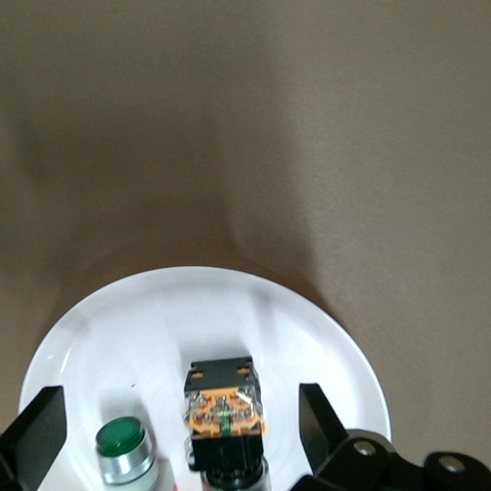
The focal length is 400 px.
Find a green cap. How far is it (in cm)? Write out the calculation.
Location: (120, 437)
Opposite edges: (97, 447), (141, 425)
Apparent size = sqrt((141 - 97)^2 + (447 - 425)^2) = 49 px
Real size ≈ 2.3 cm
Distance = focal length * real size / apparent size = 400 * 2.3 / 49 = 18.8 cm
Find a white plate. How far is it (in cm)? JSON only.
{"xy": [120, 352], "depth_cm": 20.3}
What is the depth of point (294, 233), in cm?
18.8
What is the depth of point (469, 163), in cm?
17.5
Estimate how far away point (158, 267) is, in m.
0.196
